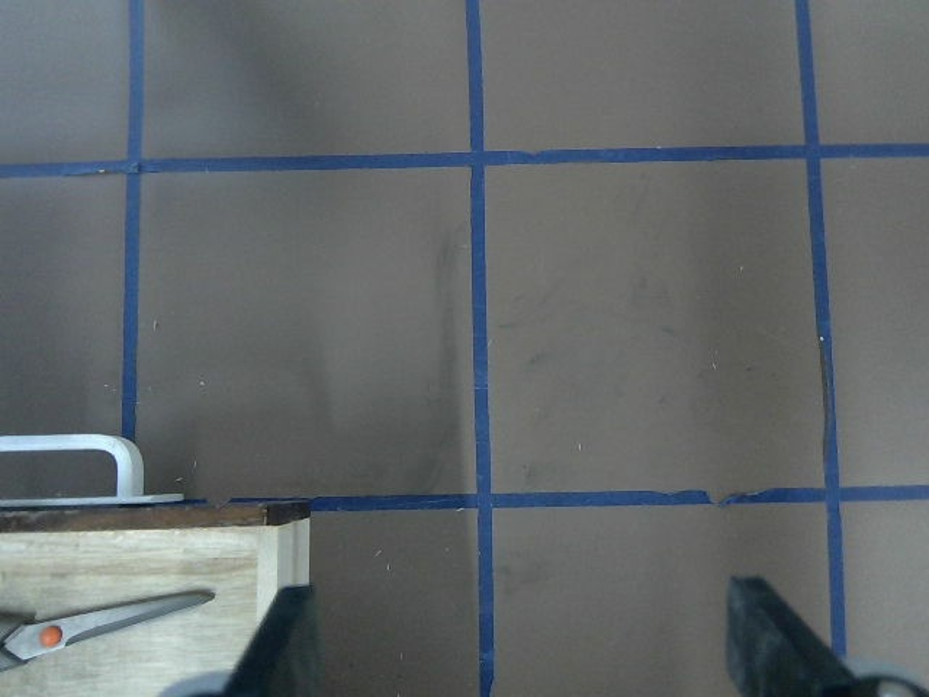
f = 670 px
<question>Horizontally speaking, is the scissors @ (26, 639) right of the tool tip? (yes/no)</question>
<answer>no</answer>
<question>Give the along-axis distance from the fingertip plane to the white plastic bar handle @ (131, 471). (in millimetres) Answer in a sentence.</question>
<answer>Counting only the direction the gripper points, the white plastic bar handle @ (131, 471) is ahead of the jaw tips by 160mm.</answer>
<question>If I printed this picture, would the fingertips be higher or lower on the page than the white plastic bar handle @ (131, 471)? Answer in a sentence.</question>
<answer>The fingertips are lower in the picture.</answer>
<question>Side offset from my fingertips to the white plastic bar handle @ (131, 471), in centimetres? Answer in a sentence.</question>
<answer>The left/right displacement of the white plastic bar handle @ (131, 471) relative to the tool tip is 17.5cm left.</answer>
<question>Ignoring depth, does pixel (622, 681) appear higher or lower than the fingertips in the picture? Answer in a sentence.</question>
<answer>In the picture, pixel (622, 681) appears lower than the fingertips.</answer>
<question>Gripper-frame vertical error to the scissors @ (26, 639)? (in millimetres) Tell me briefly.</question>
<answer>Move the gripper 106mm down.</answer>
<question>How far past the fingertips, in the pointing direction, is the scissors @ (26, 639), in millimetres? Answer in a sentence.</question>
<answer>Measured along the approach axis, the fingertips are short of the scissors @ (26, 639) by 165mm.</answer>
